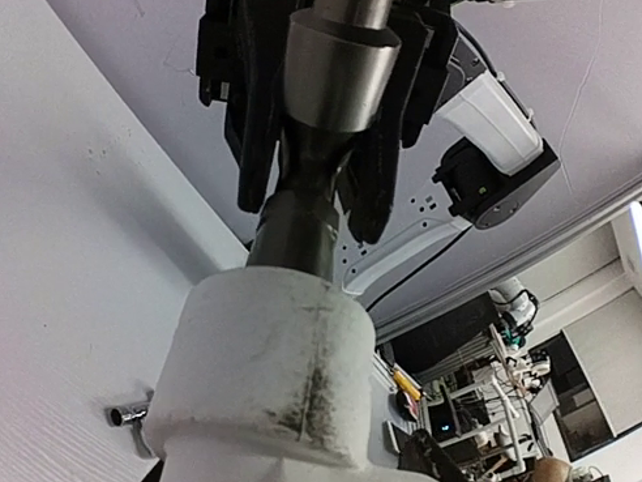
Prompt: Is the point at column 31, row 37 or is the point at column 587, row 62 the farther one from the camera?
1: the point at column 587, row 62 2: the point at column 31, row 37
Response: 1

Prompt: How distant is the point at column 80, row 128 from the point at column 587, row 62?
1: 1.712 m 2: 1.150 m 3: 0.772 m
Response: 3

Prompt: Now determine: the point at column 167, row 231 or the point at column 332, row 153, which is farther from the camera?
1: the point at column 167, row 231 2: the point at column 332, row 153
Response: 1

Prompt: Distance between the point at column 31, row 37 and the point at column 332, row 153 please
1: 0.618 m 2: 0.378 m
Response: 1

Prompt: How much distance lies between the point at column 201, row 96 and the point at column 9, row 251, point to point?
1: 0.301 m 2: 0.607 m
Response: 1

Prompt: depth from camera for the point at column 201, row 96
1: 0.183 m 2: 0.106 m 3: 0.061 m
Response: 1

